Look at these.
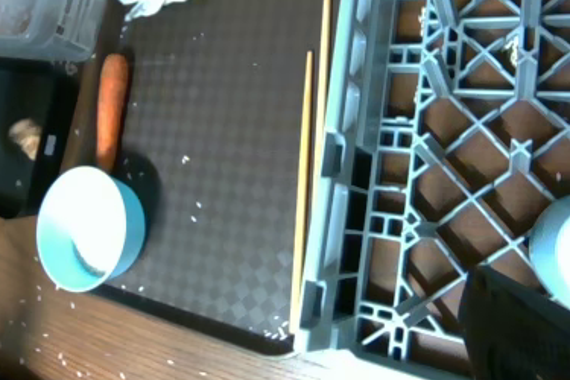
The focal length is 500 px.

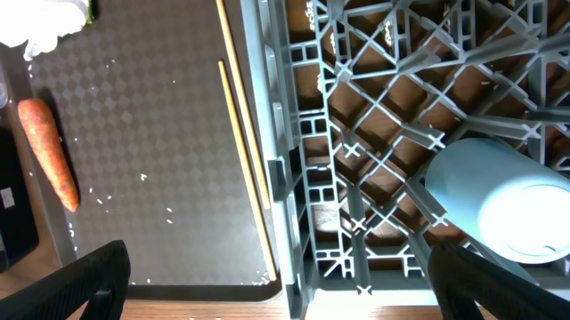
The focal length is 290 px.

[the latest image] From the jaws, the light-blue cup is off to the right as seen in the photo.
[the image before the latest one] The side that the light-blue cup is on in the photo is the left.
